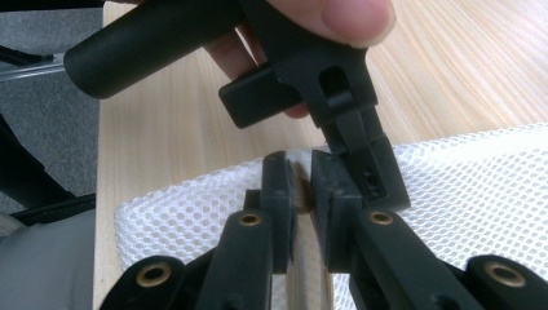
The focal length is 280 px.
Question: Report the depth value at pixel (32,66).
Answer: 101.2 cm

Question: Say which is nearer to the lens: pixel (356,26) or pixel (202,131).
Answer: pixel (356,26)

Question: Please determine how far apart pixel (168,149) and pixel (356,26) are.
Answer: 14.5 cm

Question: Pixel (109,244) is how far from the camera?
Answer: 15.6 cm

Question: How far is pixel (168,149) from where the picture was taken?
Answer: 18.4 cm

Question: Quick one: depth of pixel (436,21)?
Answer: 25.2 cm

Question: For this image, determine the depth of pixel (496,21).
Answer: 25.4 cm

